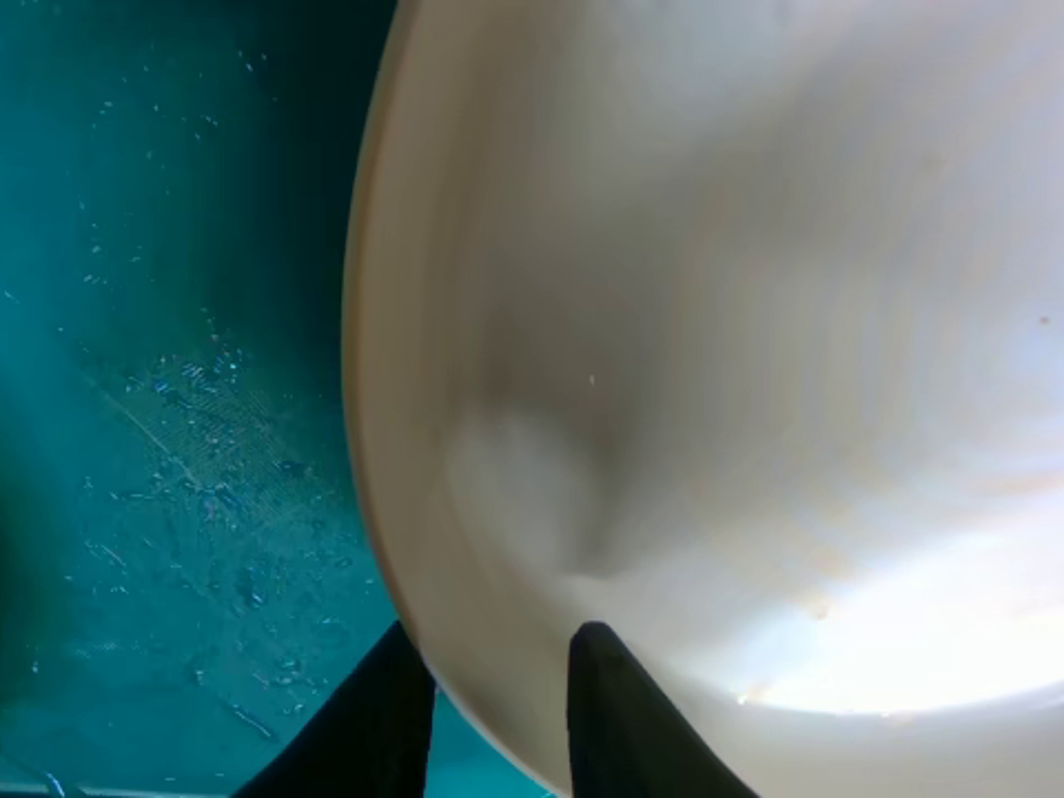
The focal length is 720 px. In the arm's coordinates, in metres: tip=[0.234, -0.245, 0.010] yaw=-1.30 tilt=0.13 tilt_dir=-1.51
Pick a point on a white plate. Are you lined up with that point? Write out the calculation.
White plate: pixel (776, 275)
Where the gripper would land: (492, 626)
Offset right in the picture ≈ 0.037 m
Offset up in the picture ≈ 0.046 m
Picture right, in the arm's axes = (cos(yaw), sin(yaw)) = (cos(-1.30), sin(-1.30)) = (0.267, -0.964)
Picture up, in the arm's axes = (-sin(yaw), cos(yaw)) = (0.964, 0.267)
Move = offset right × picture right + offset up × picture up = 0.037 × (0.267, -0.964) + 0.046 × (0.964, 0.267) = (0.054, -0.023) m
Goal = tip + move = (0.234, -0.245) + (0.054, -0.023) = (0.288, -0.268) m
Length of the move = √(0.054² + (-0.023)²) = 0.059 m
Lined up (within 0.02 m)? 0.059 ≥ 0.02, so no
